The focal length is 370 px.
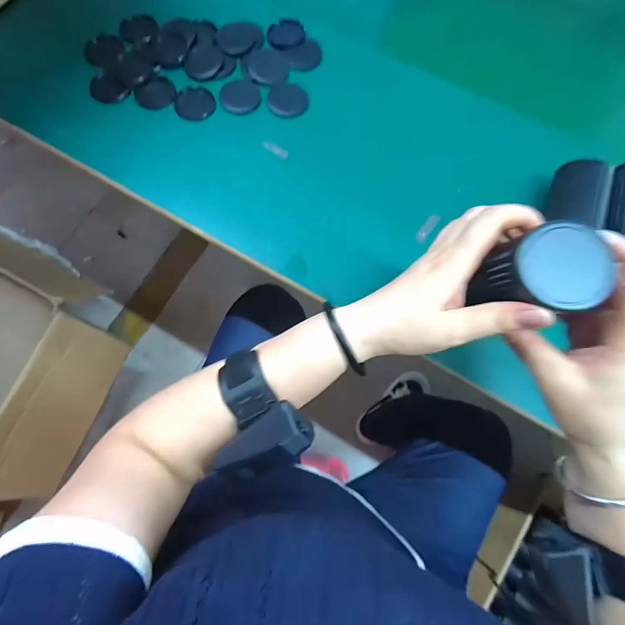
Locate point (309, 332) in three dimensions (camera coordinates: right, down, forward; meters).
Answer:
(-0.003, 0.014, 0.275)

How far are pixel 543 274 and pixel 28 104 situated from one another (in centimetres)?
57.2

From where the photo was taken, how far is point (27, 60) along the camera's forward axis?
441 millimetres

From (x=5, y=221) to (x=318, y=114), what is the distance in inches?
47.45

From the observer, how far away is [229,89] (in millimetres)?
458

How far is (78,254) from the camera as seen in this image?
112.7cm

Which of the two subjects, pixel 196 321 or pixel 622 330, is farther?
pixel 196 321

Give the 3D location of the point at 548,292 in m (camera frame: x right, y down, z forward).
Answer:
(0.134, -0.012, 0.224)

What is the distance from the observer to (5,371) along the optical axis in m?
0.89

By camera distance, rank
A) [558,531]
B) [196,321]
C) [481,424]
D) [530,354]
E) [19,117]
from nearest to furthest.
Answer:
[530,354] → [558,531] → [19,117] → [481,424] → [196,321]

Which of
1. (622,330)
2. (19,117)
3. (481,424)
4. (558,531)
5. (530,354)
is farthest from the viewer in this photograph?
(481,424)

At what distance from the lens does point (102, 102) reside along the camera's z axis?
434mm

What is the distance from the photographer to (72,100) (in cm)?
42.9

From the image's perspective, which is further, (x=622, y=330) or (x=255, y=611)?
(x=622, y=330)

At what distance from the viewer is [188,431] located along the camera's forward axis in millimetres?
273

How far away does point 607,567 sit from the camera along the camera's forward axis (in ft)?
0.93

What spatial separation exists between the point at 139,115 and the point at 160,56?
0.09 m

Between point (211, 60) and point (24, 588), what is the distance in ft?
1.78

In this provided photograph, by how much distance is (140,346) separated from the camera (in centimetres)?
107.5

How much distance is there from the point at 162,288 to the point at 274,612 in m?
1.10

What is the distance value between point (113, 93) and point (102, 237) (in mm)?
863

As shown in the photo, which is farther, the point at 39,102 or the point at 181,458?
the point at 39,102

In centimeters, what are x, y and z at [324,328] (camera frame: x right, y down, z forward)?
(0.8, 1.1, 27.0)
